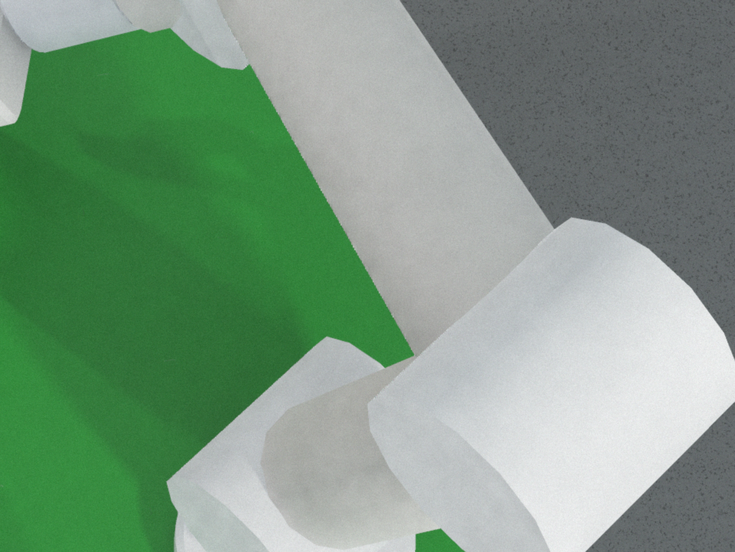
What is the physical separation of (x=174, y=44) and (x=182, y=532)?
306 mm

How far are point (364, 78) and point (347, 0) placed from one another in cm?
6.2

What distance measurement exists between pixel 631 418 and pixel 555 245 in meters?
0.077

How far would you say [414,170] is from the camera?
1057 millimetres

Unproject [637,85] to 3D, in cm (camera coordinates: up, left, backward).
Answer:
(17.7, -25.2, -243.6)

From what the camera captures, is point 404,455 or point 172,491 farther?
point 172,491

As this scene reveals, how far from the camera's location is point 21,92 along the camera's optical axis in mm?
1312

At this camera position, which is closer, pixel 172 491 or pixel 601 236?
pixel 601 236

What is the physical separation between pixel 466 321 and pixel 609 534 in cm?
131.5

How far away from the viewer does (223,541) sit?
1.274m

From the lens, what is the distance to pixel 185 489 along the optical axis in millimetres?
1261

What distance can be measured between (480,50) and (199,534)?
47.16 inches

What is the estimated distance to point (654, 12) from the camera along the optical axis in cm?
246.8

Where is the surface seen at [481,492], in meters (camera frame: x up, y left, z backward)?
(-0.079, -0.042, -0.956)

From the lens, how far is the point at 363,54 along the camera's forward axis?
3.688ft

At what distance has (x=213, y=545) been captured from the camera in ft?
4.246

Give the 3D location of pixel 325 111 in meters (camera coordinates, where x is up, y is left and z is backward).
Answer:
(0.070, 0.018, -1.115)

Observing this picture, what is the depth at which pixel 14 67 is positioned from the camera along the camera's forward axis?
1.311 metres

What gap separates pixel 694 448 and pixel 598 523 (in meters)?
1.356

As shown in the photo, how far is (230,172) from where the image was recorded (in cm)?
148.3
